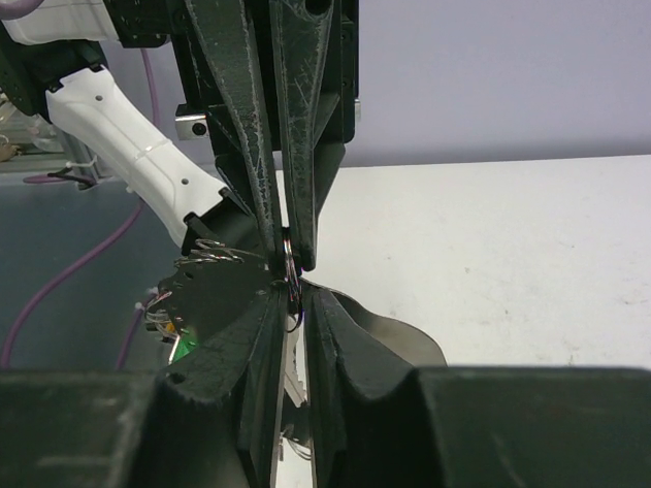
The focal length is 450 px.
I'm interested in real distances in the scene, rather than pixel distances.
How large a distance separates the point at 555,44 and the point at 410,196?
28.4 centimetres

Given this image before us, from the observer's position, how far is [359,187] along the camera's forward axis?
69.2 centimetres

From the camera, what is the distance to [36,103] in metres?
0.41

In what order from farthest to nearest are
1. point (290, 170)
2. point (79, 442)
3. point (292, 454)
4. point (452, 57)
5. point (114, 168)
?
1. point (452, 57)
2. point (114, 168)
3. point (292, 454)
4. point (290, 170)
5. point (79, 442)

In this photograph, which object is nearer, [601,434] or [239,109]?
[601,434]

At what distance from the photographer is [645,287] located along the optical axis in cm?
55.8

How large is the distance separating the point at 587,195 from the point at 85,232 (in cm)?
73.3

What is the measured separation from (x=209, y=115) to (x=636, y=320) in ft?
1.80

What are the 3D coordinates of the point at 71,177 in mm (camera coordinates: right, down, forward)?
(-387, -101, 661)

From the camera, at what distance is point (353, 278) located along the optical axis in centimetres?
56.3

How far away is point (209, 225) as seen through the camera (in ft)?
1.36

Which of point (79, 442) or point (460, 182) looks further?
point (460, 182)

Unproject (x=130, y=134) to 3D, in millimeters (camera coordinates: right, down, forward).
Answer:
(-189, -106, 423)

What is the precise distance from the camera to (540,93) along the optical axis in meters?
0.68

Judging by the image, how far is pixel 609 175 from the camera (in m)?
0.71

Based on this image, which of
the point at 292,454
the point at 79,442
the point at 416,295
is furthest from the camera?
the point at 416,295

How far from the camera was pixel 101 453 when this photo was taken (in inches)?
1.16

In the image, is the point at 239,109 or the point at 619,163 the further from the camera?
the point at 619,163

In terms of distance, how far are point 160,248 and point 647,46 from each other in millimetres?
728

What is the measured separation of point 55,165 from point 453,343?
0.66 m

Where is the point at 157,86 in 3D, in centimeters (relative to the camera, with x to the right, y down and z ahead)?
(-23.9, -22.4, 62.2)

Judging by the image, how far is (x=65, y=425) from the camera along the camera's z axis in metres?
0.03

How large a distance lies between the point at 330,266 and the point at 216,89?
1.401 ft
